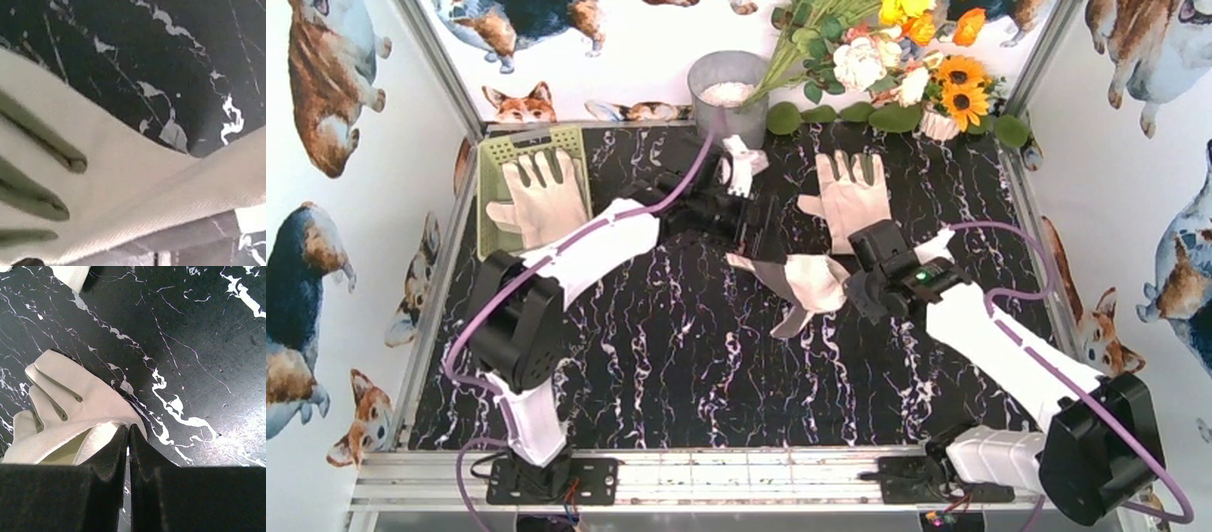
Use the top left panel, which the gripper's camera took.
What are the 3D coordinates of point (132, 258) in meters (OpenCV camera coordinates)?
(0.000, 0.070, 0.283)

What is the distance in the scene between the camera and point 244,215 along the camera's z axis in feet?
0.50

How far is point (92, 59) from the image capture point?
0.911 ft

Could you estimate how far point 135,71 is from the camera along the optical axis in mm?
288

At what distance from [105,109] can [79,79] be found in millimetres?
20

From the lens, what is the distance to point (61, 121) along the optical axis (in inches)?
9.96

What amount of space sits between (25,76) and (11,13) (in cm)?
3.4

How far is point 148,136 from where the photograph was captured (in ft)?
0.95

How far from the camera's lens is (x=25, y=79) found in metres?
0.25

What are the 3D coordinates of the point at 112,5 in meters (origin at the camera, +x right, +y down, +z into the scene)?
(-0.009, -0.065, 0.284)

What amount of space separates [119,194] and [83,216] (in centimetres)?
2.2

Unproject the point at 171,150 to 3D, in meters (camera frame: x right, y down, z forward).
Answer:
(0.022, 0.010, 0.285)

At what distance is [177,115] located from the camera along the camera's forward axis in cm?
29.8

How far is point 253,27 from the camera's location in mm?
323

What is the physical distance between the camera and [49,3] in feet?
0.88
